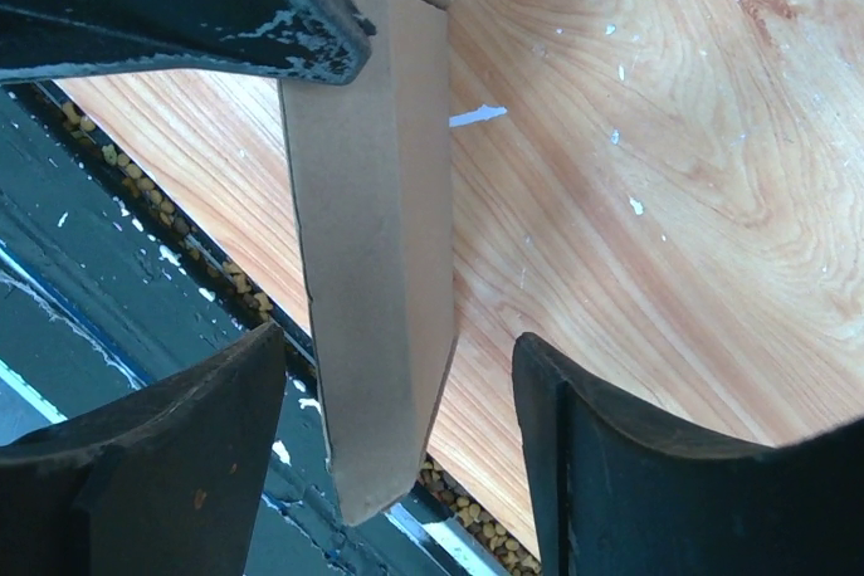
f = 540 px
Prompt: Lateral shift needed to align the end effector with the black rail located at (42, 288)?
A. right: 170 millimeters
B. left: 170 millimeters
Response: B. left: 170 millimeters

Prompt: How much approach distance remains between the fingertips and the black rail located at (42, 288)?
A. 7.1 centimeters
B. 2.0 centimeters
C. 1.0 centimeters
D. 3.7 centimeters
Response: A. 7.1 centimeters

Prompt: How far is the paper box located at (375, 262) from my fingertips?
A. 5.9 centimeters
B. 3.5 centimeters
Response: B. 3.5 centimeters

